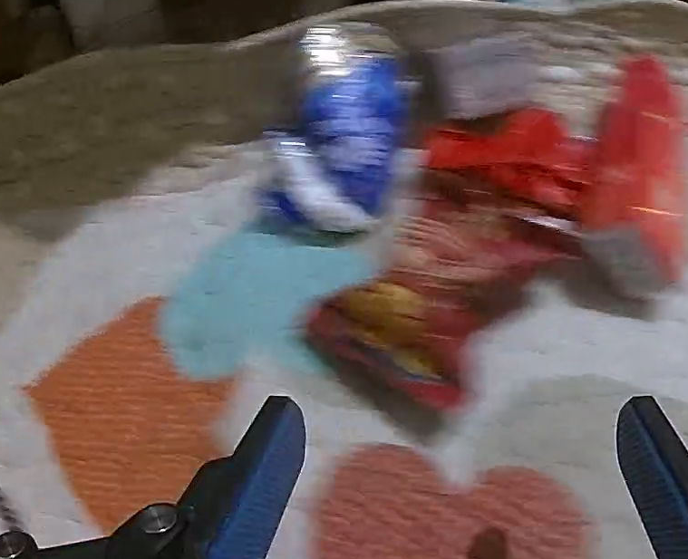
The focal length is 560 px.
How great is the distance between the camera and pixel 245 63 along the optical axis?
0.245 metres

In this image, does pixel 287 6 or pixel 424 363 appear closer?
pixel 424 363

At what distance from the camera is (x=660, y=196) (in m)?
0.185

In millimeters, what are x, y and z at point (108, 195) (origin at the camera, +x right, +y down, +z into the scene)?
(-128, -43, 277)

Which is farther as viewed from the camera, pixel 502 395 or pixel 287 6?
pixel 287 6

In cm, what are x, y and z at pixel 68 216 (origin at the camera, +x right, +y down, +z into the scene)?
(-15.1, -3.1, 27.4)

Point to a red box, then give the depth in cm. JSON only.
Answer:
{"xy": [639, 173], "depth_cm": 18.4}

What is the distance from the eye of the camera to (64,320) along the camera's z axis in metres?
0.235

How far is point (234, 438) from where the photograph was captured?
191mm

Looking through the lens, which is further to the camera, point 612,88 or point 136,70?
point 612,88

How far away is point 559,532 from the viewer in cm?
15.6

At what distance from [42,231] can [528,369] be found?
0.826 feet

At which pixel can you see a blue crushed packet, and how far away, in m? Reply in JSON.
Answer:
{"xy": [344, 137], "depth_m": 0.228}

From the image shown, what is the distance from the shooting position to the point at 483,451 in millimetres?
175

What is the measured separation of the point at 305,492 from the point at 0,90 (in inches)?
9.94

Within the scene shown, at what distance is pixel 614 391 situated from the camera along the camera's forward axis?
0.591 ft

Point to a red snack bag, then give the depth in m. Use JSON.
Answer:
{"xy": [440, 281], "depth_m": 0.175}

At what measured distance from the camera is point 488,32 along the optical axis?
0.835 feet

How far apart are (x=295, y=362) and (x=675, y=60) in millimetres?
277

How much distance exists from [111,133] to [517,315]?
22.6cm
